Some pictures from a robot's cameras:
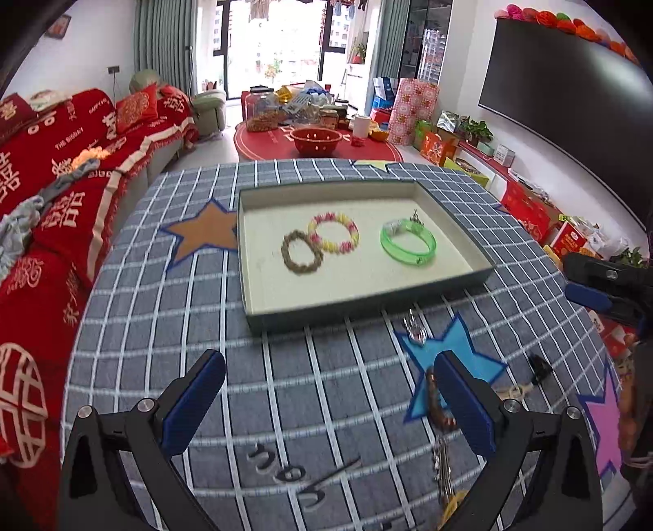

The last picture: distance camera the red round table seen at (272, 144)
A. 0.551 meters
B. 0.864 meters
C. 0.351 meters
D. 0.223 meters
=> B
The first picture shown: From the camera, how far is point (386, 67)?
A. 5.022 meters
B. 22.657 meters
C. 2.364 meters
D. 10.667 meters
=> C
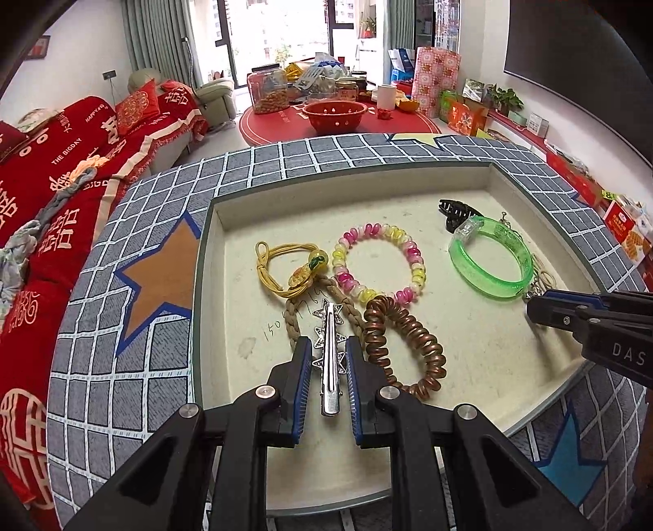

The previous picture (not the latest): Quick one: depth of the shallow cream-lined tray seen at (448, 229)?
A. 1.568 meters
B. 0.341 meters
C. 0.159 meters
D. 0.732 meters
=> B
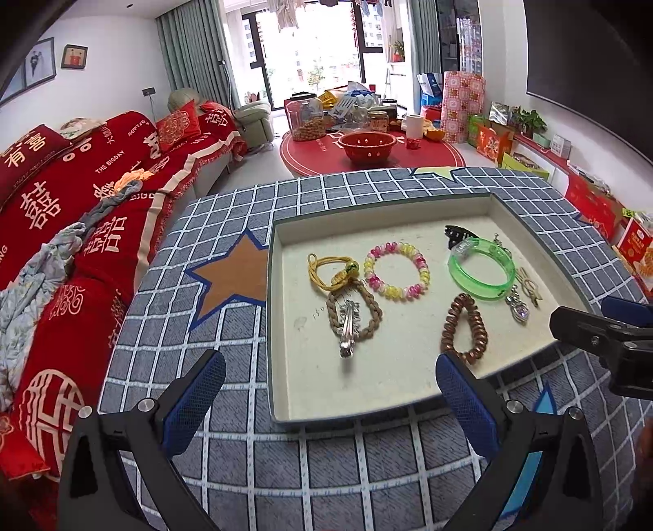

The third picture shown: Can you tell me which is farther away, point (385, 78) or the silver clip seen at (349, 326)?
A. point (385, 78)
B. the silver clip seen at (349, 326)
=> A
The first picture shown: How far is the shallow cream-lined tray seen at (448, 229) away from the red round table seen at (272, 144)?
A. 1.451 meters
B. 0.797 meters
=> B
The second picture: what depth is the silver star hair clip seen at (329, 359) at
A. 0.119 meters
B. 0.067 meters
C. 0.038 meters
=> A
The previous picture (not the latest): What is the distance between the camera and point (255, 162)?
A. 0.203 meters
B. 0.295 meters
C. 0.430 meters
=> B
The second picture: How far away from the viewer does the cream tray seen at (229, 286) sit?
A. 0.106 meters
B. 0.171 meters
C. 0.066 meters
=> B
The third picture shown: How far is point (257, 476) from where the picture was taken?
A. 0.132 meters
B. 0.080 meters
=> A
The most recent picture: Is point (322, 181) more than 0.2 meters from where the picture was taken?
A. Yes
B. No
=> A
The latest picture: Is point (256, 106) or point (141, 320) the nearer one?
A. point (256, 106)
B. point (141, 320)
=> B
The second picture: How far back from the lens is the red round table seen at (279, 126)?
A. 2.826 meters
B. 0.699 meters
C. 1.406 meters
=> B
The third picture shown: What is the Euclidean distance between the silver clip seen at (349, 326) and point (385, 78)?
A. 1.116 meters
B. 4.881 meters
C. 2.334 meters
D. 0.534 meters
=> B
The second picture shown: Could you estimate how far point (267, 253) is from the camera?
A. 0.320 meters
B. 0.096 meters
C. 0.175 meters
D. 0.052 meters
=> C
